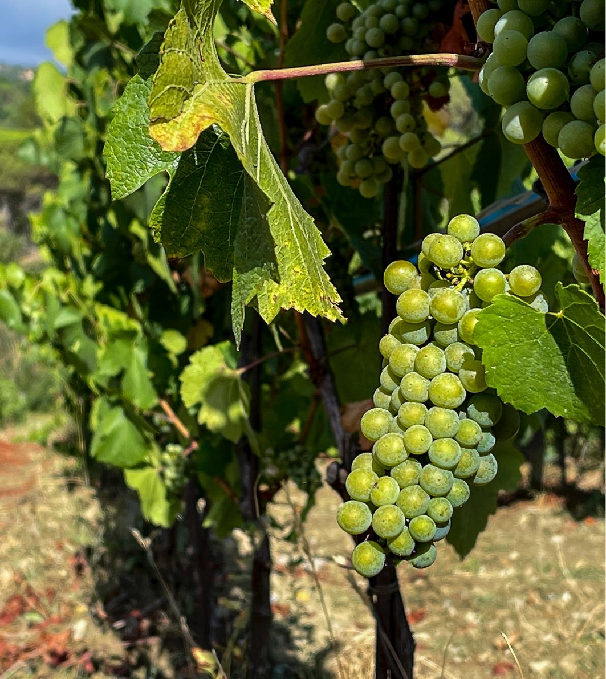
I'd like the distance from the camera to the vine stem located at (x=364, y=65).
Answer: 47.7 centimeters
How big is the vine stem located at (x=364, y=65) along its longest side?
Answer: 11.3 centimeters
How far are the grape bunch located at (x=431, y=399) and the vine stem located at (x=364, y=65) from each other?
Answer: 15.4 centimeters
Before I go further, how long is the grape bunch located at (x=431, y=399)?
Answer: 16.4 centimeters
